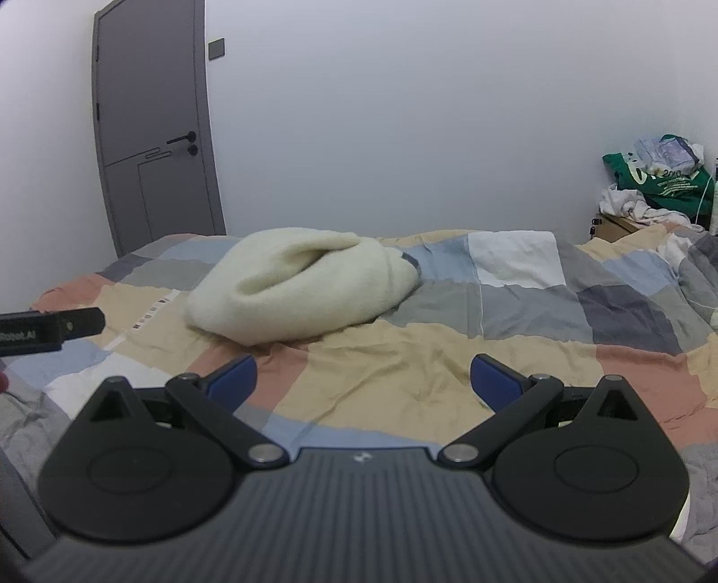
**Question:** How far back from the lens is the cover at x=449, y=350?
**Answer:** Depth: 0.421 m.

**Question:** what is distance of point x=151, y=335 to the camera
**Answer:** Roughly 0.479 m from the viewpoint.

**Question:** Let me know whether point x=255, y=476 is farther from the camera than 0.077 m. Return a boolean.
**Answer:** False

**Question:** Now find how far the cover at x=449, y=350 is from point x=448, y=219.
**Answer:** roughly 0.955 m

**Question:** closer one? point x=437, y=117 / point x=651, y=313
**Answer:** Point x=651, y=313 sits closer.

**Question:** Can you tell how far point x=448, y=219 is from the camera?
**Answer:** That's 1.285 m.

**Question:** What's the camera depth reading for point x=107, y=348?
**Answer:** About 0.440 m from the camera.

